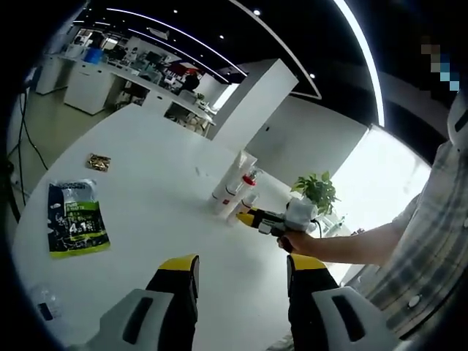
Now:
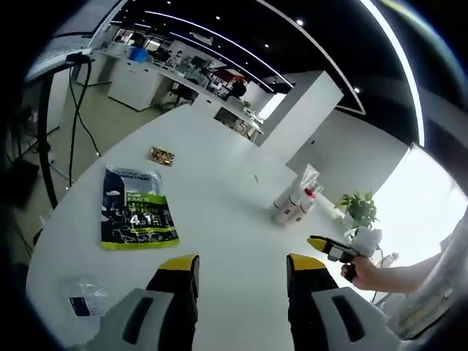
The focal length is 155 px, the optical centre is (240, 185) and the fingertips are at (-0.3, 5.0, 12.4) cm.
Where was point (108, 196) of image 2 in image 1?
[52, 209]
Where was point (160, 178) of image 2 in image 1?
[95, 184]
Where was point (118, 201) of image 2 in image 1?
[59, 212]
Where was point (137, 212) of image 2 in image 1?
[74, 221]
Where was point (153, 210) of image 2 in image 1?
[87, 216]
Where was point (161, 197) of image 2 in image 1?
[95, 203]
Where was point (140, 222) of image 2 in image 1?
[77, 230]
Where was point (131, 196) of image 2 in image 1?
[70, 206]
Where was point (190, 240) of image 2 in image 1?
[124, 242]
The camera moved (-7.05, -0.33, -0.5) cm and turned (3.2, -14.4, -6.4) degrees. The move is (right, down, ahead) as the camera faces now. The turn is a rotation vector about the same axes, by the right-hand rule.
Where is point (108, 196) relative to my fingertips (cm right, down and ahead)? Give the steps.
Same point in image 1: (52, 209)
Lens distortion: too large to triangulate
Estimated depth ≈ 16.9 cm
Right of the camera ≈ -20.0 cm
Down from the camera ≈ 1.6 cm
From the fingertips = (right, down, depth) - fingertips = (-20.0, 1.6, 16.9) - (-0.3, 5.0, 12.4) = (-19.7, -3.4, 4.5) cm
Between the fingers? no
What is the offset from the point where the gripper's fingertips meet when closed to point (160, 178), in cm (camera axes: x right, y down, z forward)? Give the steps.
Same point in image 1: (95, 184)
Lens distortion: too large to triangulate
Estimated depth ≈ 27.9 cm
Right of the camera ≈ -16.0 cm
Down from the camera ≈ -1.5 cm
From the fingertips = (right, down, depth) - fingertips = (-16.0, -1.5, 27.9) - (-0.3, 5.0, 12.4) = (-15.7, -6.5, 15.5) cm
Between the fingers? no
